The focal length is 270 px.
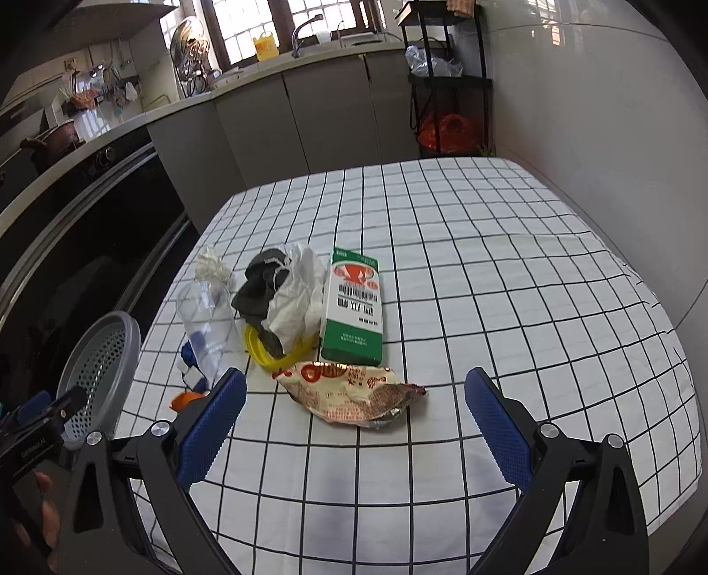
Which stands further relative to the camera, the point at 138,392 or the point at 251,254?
the point at 251,254

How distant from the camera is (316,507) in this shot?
0.156m

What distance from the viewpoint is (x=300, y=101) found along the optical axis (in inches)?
36.59

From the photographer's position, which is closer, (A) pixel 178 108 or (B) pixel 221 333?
(B) pixel 221 333

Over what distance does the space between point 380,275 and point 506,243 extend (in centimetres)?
17.0

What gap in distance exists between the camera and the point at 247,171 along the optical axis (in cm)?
117.6

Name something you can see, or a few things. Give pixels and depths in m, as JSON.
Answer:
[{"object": "counter", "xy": [487, 266], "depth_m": 0.284}]

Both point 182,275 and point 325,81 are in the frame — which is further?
point 325,81

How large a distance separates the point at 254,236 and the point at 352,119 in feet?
2.965

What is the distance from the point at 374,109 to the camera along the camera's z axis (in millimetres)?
956

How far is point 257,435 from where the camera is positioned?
20.3 cm

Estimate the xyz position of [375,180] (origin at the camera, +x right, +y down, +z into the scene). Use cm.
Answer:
(3.8, -23.2, 48.3)

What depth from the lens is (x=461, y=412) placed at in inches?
7.39

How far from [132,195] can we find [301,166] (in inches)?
32.18

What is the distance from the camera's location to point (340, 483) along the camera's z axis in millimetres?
166

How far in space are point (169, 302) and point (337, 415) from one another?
33.0cm

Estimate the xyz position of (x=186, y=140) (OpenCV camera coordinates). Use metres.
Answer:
(-0.646, -0.616, 0.755)

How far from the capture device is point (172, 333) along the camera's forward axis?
0.309m
